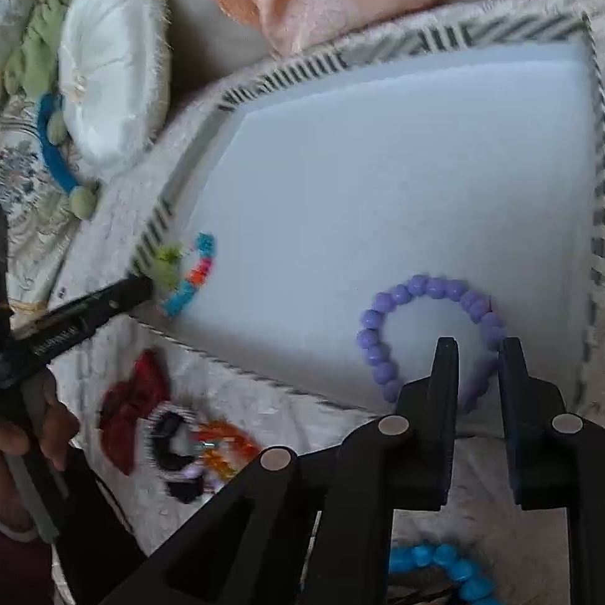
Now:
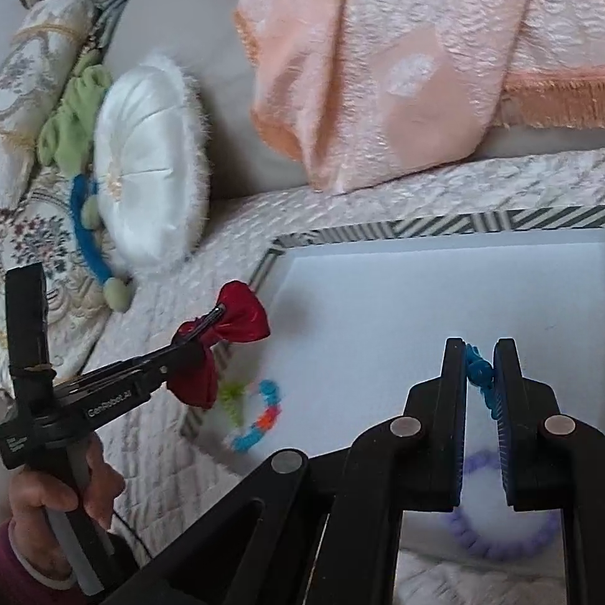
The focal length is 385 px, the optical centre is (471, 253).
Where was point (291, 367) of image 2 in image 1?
[227, 218]
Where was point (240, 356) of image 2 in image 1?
[182, 218]
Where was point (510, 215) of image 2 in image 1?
[464, 29]
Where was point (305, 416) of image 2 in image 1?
[238, 266]
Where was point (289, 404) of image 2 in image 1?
[223, 256]
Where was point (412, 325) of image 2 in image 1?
[354, 149]
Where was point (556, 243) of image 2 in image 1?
[518, 60]
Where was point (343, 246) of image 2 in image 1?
[292, 90]
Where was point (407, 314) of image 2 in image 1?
[350, 140]
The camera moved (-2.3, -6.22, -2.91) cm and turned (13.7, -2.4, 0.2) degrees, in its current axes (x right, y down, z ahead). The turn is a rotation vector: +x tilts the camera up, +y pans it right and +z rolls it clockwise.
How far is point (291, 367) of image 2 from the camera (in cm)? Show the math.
Match in image 1: (227, 218)
Lens distortion: too large to triangulate
Depth ≈ 28.7 cm
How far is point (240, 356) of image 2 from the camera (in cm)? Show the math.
Match in image 1: (182, 218)
Lens distortion: too large to triangulate
Depth ≈ 31.2 cm
